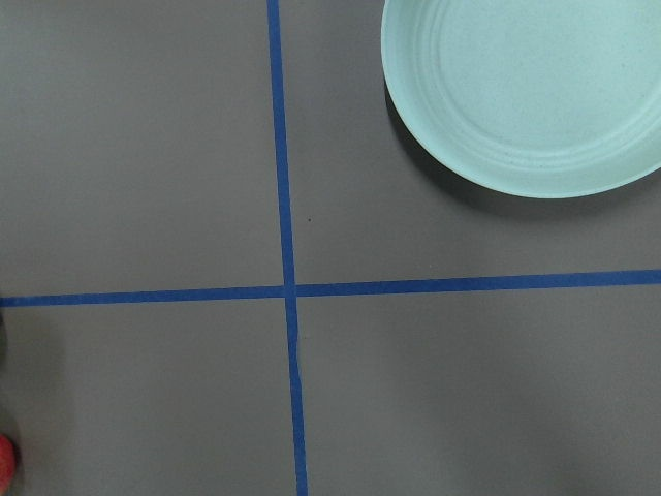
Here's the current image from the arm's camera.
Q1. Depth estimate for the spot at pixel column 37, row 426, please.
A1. 47.2 centimetres

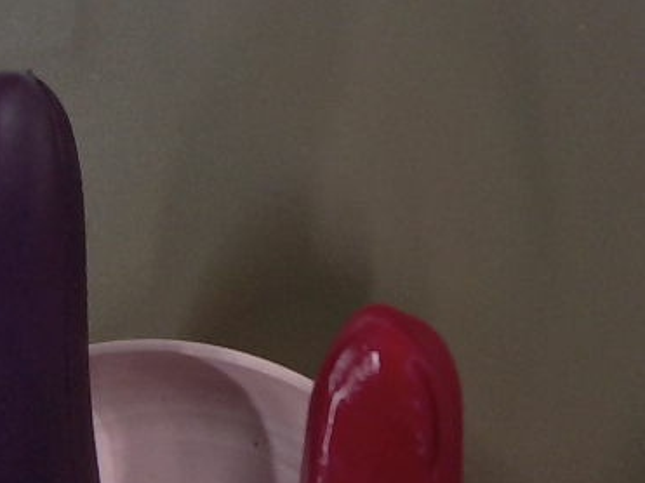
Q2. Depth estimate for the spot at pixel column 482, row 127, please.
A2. 22.5 centimetres

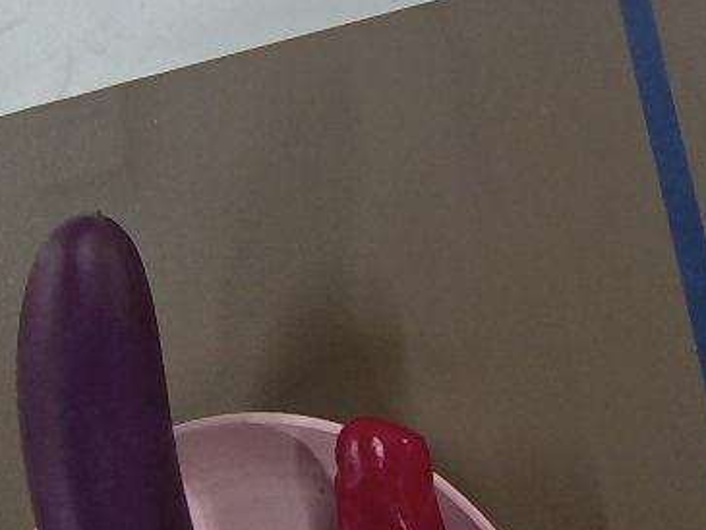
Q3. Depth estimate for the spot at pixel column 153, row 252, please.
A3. 34.0 centimetres

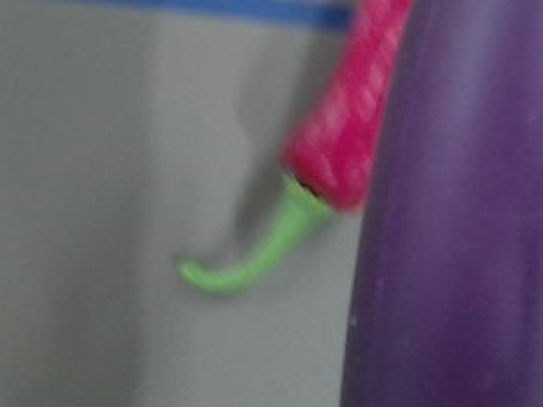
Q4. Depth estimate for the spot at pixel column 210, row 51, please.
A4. 27.6 centimetres

